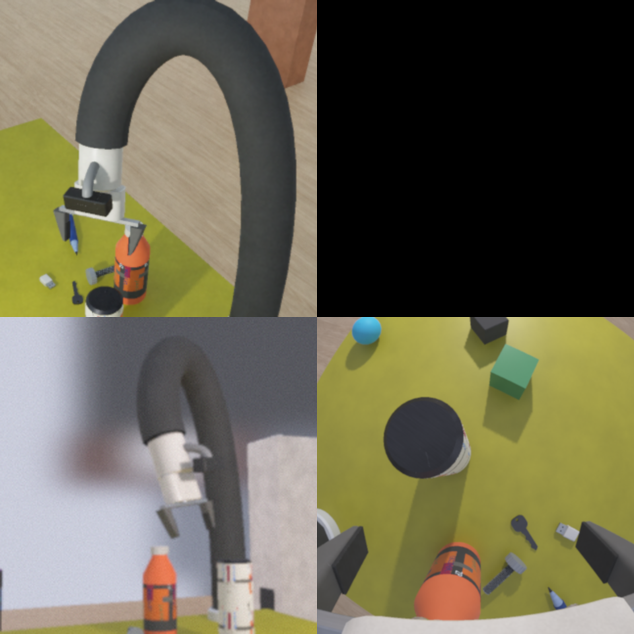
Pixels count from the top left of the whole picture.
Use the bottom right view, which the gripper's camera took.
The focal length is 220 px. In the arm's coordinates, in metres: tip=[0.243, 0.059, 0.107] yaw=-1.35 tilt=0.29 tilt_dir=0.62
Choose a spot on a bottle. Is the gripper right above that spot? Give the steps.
Bottle: at (452, 586)
Going straight down, the gripper lands at: (478, 495)
Gap right in the image ≈ -0.019 m
Gap up in the image ≈ -0.060 m
Image right, in the arm's axes = (cos(yaw), sin(yaw)) = (cos(-1.35), sin(-1.35)) = (0.219, -0.976)
Image up, in the arm's axes = (-sin(yaw), cos(yaw)) = (0.976, 0.219)
Move = gap right * image right + gap up * image up = -0.019 * (0.219, -0.976) + (-0.060) * (0.976, 0.219) = (-0.063, 0.005) m
Goal = tip + move = (0.243, 0.059) + (-0.063, 0.005) = (0.180, 0.064) m
Distance to move = sqrt((-0.063)^2 + 0.005^2) = 0.063 m
Lined up (within 0.02 m)? 0.063 >= 0.02, so no
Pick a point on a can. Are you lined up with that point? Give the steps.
Can: at (426, 439)
Going straight down, the gripper lands at: (478, 495)
Gap right in the image ≈ -0.031 m
Gap up in the image ≈ 0.049 m
Image right, in the arm's axes = (cos(yaw), sin(yaw)) = (cos(-1.35), sin(-1.35)) = (0.219, -0.976)
Image up, in the arm's axes = (-sin(yaw), cos(yaw)) = (0.976, 0.219)
Move = gap right * image right + gap up * image up = -0.031 * (0.219, -0.976) + 0.049 * (0.976, 0.219) = (0.041, 0.041) m
Goal = tip + move = (0.243, 0.059) + (0.041, 0.041) = (0.284, 0.100) m
Distance to move = sqrt(0.041^2 + 0.041^2) = 0.058 m
Lined up (within 0.02 m)? 0.058 >= 0.02, so no
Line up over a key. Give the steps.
Key: at (522, 528)
Going straight down, the gripper lands at: (478, 495)
Gap right in the image ≈ 0.055 m
Gap up in the image ≈ -0.040 m
Image right, in the arm's axes = (cos(yaw), sin(yaw)) = (cos(-1.35), sin(-1.35)) = (0.219, -0.976)
Image up, in the arm's axes = (-sin(yaw), cos(yaw)) = (0.976, 0.219)
Move = gap right * image right + gap up * image up = 0.055 * (0.219, -0.976) + (-0.040) * (0.976, 0.219) = (-0.027, -0.062) m
Goal = tip + move = (0.243, 0.059) + (-0.027, -0.062) = (0.216, -0.003) m
Distance to move = sqrt((-0.027)^2 + (-0.062)^2) = 0.068 m
Already lined up (within 0.02 m)? 0.068 >= 0.02, so no
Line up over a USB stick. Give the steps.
USB stick: at (567, 531)
Going straight down, the gripper lands at: (478, 495)
Gap right in the image ≈ 0.112 m
Gap up in the image ≈ -0.045 m
Image right, in the arm's axes = (cos(yaw), sin(yaw)) = (cos(-1.35), sin(-1.35)) = (0.219, -0.976)
Image up, in the arm's axes = (-sin(yaw), cos(yaw)) = (0.976, 0.219)
Move = gap right * image right + gap up * image up = 0.112 * (0.219, -0.976) + (-0.045) * (0.976, 0.219) = (-0.019, -0.119) m
Goal = tip + move = (0.243, 0.059) + (-0.019, -0.119) = (0.224, -0.060) m
Distance to move = sqrt((-0.019)^2 + (-0.119)^2) = 0.121 m
Already lined up (within 0.02 m)? 0.121 >= 0.02, so no
